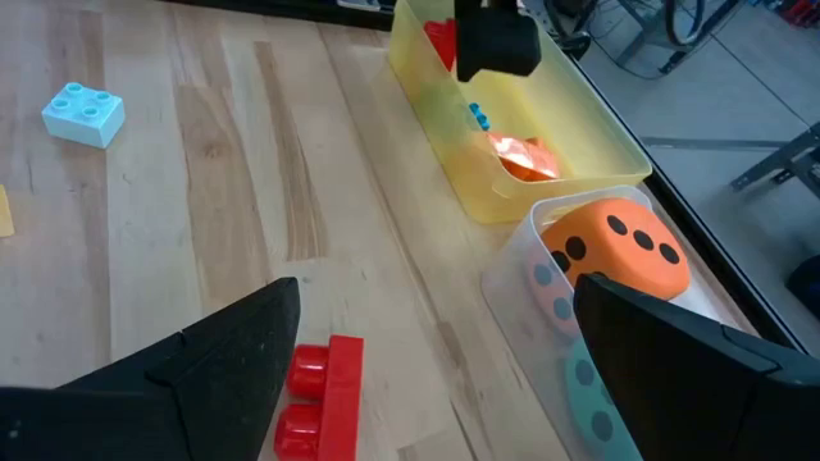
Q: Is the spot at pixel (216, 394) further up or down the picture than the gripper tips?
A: In the picture, the spot at pixel (216, 394) appears further down.
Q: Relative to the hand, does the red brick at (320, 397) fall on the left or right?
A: It's left for the red brick at (320, 397).
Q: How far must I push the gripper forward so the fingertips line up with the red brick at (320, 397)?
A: Roughly 0.08m ahead of the tips.
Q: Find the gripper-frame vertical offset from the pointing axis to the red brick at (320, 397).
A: It's 0.10m down.
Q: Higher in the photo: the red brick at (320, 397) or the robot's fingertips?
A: The robot's fingertips are higher in the photo.
